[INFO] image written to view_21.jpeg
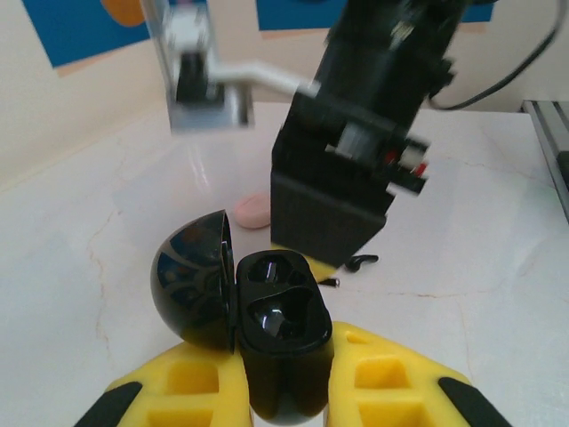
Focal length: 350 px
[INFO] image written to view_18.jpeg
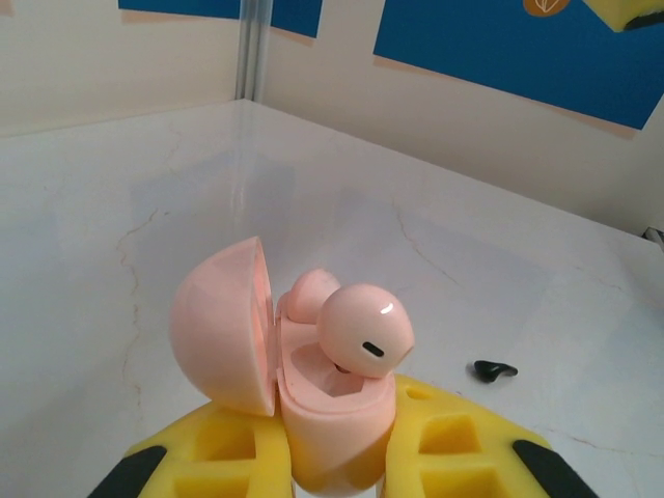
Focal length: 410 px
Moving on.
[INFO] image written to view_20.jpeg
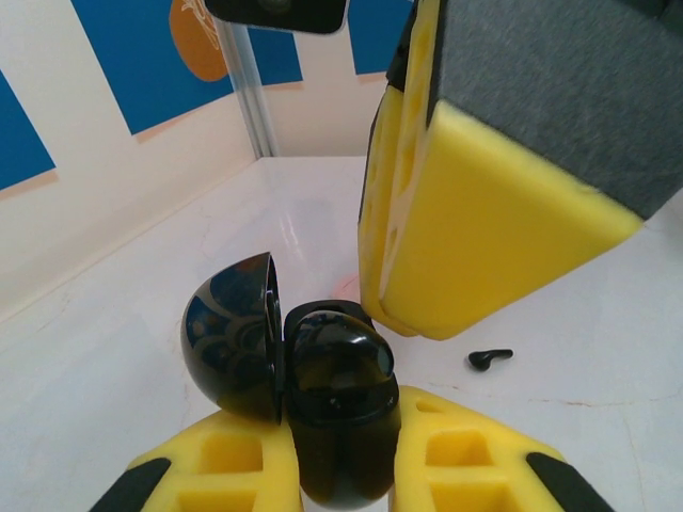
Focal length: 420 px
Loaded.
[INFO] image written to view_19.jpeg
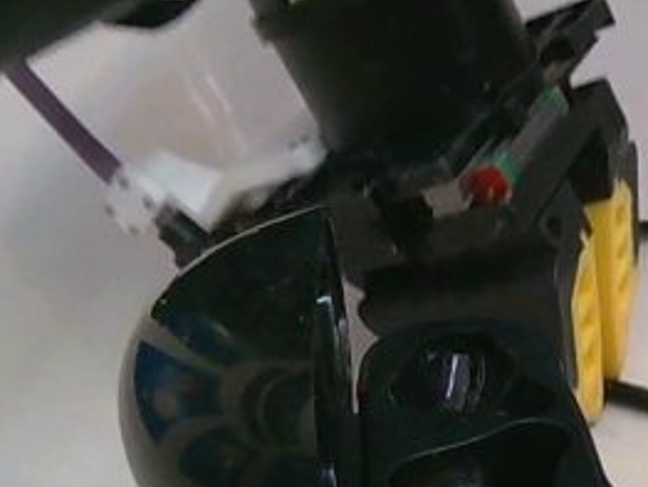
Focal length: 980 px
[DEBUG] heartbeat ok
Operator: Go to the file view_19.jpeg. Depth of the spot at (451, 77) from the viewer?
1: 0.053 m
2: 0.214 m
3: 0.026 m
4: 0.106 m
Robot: 2: 0.214 m
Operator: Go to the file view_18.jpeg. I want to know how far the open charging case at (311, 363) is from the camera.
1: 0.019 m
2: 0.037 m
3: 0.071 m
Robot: 3: 0.071 m
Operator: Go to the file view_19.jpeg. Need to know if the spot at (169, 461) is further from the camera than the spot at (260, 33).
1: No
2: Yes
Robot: 1: No
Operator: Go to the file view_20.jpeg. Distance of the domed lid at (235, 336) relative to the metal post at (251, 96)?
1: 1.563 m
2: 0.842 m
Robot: 2: 0.842 m
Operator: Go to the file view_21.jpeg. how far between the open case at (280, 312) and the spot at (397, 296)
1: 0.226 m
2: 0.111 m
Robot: 1: 0.226 m
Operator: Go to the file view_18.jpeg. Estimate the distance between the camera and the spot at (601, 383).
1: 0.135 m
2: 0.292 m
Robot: 2: 0.292 m
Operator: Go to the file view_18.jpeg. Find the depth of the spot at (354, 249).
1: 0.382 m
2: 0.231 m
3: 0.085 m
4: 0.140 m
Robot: 1: 0.382 m
